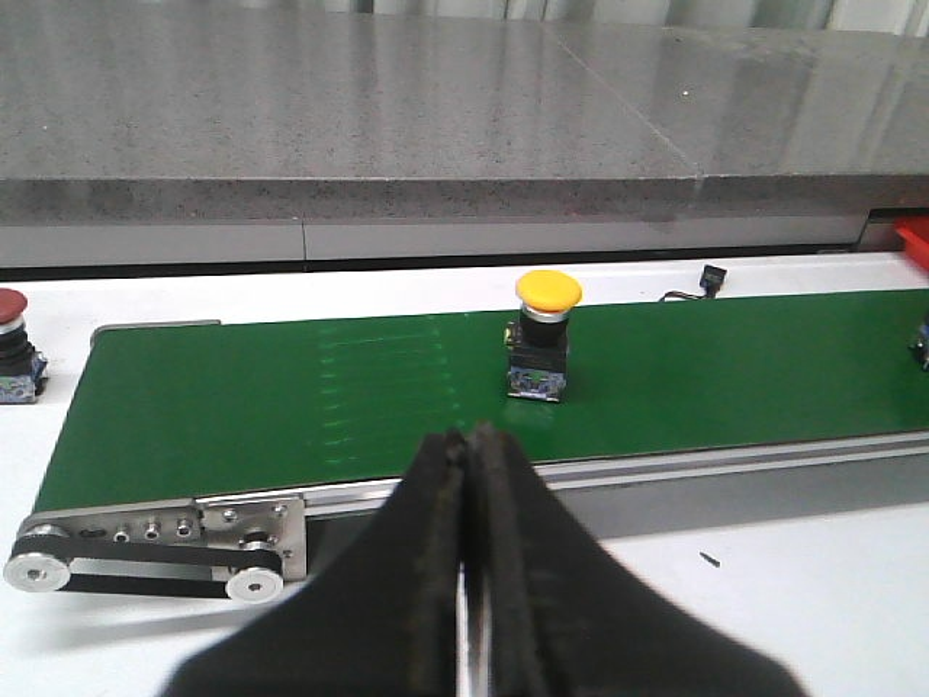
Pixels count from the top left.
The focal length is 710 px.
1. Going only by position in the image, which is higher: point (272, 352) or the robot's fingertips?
point (272, 352)
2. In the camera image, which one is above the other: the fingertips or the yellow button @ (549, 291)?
the yellow button @ (549, 291)
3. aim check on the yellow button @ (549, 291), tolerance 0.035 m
no
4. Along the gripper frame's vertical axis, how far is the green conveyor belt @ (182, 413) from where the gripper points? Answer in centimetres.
12.1 cm down
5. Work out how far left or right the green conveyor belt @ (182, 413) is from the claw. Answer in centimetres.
15.6 cm to the left
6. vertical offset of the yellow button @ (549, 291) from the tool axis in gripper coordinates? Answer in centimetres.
6.1 cm down
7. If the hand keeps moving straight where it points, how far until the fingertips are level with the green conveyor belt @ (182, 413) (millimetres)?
267 mm
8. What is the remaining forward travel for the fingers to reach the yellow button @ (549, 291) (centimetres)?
30.4 cm
